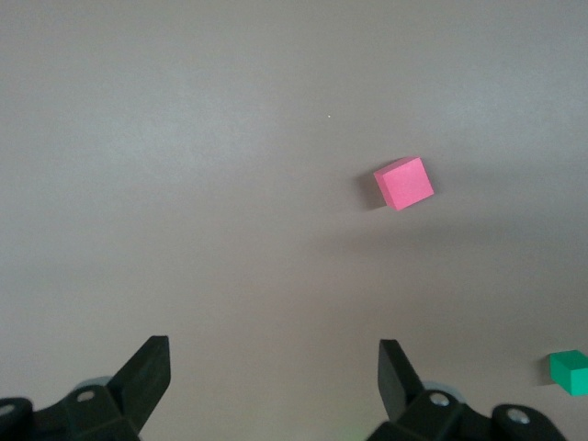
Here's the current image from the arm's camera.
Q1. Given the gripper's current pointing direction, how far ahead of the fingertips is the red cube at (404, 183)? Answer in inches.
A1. 14.3 in more.

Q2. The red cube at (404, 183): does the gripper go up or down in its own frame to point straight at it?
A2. It's up in the gripper's frame.

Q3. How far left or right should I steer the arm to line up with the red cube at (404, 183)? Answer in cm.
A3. Best guess: 16.7 cm to the right.

